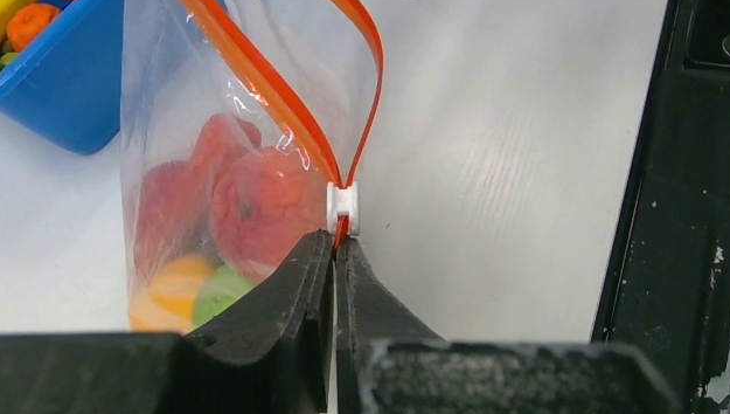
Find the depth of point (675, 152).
33.8 centimeters

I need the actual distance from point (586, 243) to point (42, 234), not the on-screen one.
45.7 centimeters

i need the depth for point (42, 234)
45.6 centimeters

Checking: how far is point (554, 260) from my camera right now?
32.7 centimeters

